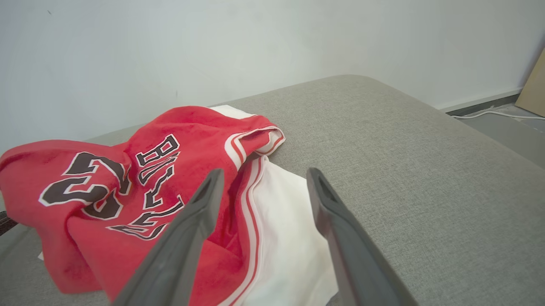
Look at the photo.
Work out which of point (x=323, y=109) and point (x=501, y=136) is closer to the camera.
Point (x=323, y=109)
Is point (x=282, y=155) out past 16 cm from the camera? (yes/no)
Yes
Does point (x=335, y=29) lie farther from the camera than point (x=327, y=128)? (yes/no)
Yes
